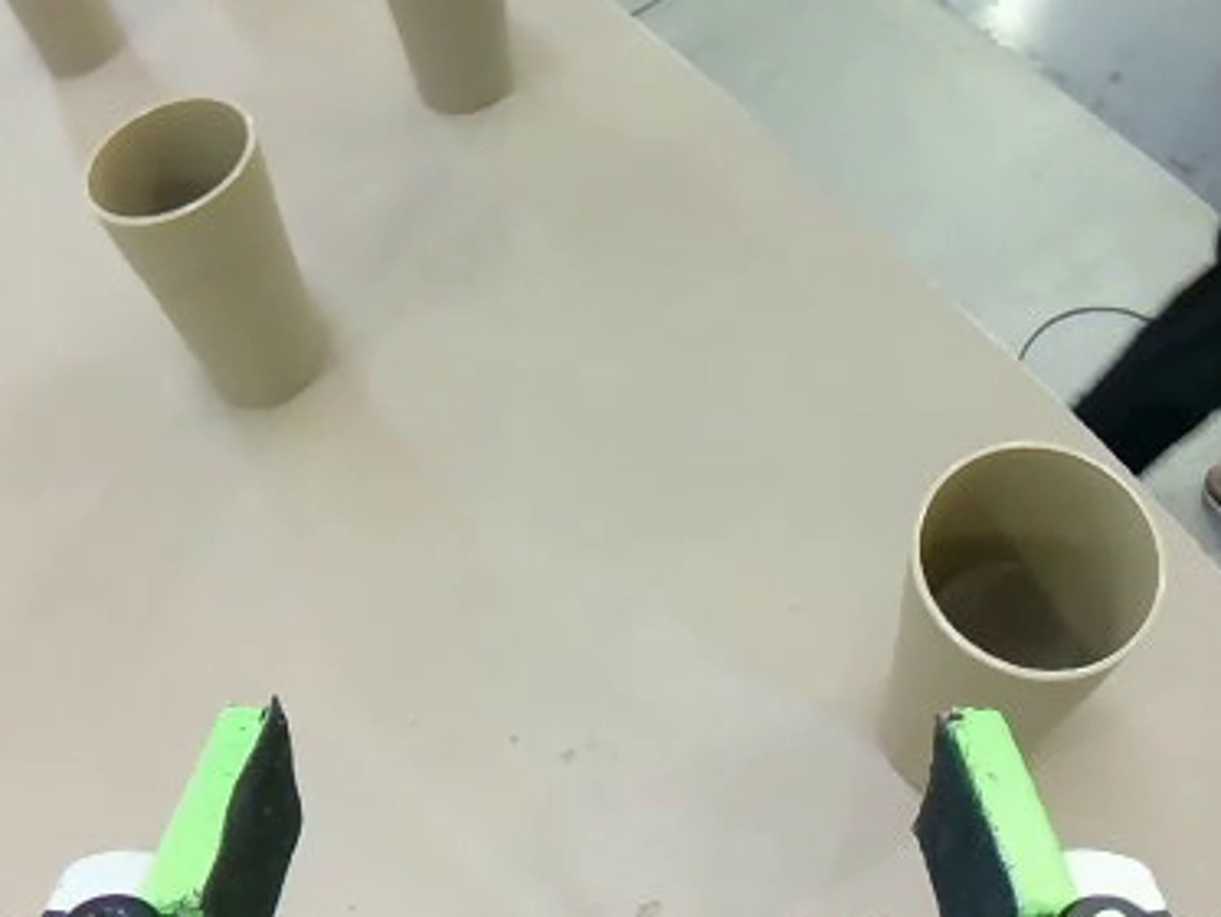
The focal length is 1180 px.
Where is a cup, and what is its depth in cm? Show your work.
Position in the image: (152, 162)
Edge pixels: (142, 280), (281, 232)
Span in pixels = sqrt((281 - 142)^2 + (280 - 232)^2) = 147 px
Physical span: about 7.1 cm
Distance = focal length * physical span / span in pixels = 1180 * 7.1 / 147 = 57.0 cm
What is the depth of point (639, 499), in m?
0.57
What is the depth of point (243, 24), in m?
0.86
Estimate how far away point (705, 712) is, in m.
0.51
